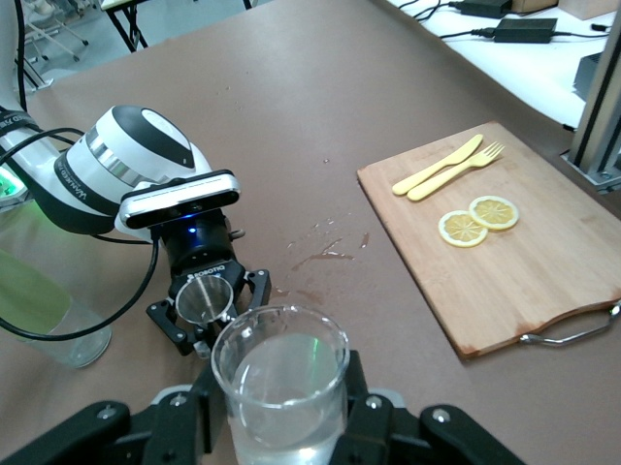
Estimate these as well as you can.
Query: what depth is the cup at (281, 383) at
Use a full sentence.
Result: The cup at (281, 383) has a depth from the camera of 6.3 inches.
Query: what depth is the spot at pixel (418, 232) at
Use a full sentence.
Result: The spot at pixel (418, 232) has a depth from the camera of 19.2 inches.
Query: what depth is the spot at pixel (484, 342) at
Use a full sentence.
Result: The spot at pixel (484, 342) has a depth from the camera of 14.8 inches.
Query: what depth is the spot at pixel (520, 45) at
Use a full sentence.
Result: The spot at pixel (520, 45) has a depth from the camera of 30.4 inches.
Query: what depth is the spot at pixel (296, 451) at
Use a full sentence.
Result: The spot at pixel (296, 451) has a depth from the camera of 5.6 inches.
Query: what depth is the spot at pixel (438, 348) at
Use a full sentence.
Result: The spot at pixel (438, 348) has a depth from the camera of 15.8 inches.
